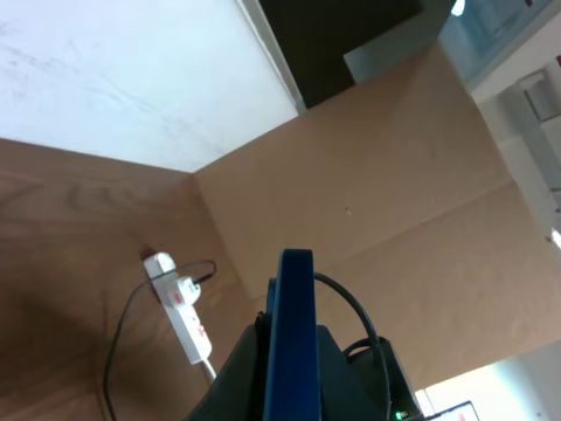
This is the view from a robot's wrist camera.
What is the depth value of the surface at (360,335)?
around 1.018 m
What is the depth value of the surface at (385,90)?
around 0.979 m
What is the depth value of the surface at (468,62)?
around 2.773 m
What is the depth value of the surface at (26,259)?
around 0.460 m
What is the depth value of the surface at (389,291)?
around 1.002 m
